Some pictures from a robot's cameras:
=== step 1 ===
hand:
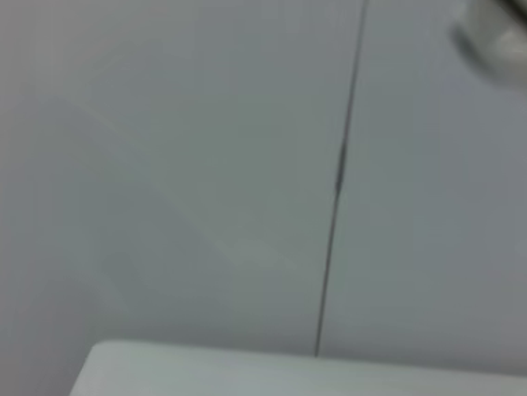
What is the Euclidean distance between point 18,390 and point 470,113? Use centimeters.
About 47.0 centimetres.
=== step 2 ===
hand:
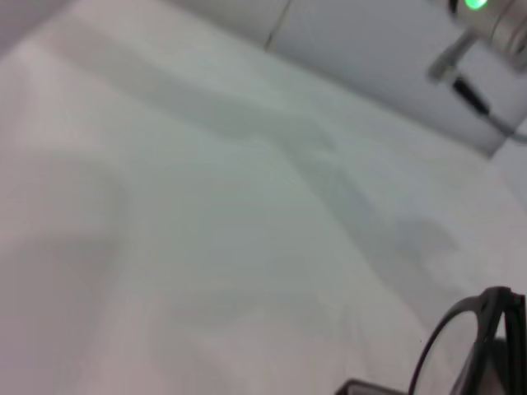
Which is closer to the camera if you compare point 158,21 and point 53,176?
point 53,176
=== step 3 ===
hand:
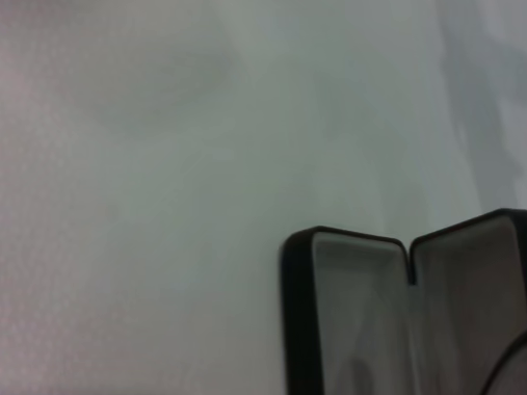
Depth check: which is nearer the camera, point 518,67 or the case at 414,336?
The case at 414,336 is closer to the camera.
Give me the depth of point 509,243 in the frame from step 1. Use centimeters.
Roughly 75.0 centimetres from the viewpoint.
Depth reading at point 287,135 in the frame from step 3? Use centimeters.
Approximately 25.7 centimetres.
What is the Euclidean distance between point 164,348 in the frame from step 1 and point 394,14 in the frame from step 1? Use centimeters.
It's about 34.6 centimetres.
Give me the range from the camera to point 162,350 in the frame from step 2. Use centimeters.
Looks like 24.7 centimetres.
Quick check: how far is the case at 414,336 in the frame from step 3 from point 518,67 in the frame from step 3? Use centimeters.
27.8 centimetres
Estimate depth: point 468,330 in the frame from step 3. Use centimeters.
Depth: 23.9 centimetres.
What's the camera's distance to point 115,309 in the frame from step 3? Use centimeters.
Depth: 18.6 centimetres.
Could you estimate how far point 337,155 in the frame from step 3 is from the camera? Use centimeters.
It's 27.8 centimetres away.
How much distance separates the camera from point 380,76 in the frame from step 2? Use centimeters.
64.7 centimetres or so.
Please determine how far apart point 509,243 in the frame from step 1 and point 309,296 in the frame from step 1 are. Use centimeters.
My estimate is 18.5 centimetres.
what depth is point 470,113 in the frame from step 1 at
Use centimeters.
73.0 centimetres from the camera.
